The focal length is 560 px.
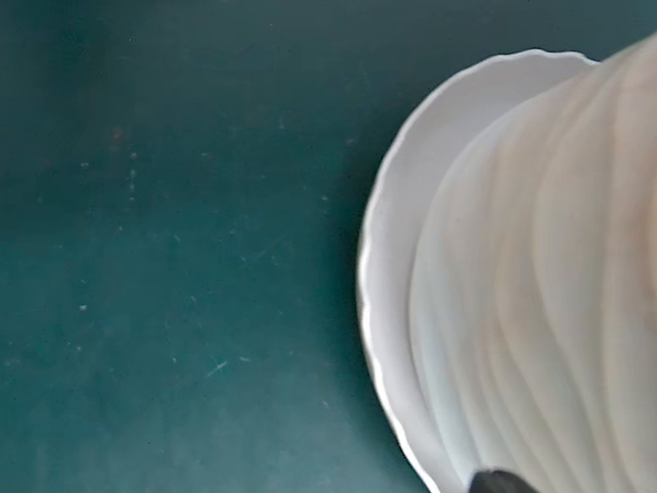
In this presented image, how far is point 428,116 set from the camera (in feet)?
0.877

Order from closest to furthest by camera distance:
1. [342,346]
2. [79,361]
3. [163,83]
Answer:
1. [79,361]
2. [163,83]
3. [342,346]

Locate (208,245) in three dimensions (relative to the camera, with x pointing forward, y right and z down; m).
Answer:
(0.235, -0.052, -0.001)

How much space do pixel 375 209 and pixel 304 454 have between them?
9.9cm

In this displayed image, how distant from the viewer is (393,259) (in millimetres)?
253

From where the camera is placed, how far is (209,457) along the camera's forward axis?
0.743 feet

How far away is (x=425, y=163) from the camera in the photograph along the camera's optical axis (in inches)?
10.42

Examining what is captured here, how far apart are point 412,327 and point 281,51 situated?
0.128 meters

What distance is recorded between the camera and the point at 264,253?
0.244m

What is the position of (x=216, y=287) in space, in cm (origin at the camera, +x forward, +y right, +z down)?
(23.4, -4.8, 1.6)

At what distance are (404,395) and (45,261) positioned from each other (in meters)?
0.151

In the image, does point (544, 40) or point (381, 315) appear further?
point (544, 40)

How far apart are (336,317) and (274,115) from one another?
88 millimetres

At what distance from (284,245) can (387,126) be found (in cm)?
7.5

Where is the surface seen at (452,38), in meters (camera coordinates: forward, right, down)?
(0.295, 0.059, -0.099)

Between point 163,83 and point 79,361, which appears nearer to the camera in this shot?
point 79,361

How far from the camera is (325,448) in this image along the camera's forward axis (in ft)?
0.807

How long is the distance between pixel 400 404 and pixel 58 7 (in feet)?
0.691

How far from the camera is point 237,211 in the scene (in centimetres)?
24.1

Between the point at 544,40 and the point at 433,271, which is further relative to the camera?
the point at 544,40

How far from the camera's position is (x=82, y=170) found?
216mm

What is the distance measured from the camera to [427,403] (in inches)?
9.42

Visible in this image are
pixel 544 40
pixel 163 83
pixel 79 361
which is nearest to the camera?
pixel 79 361
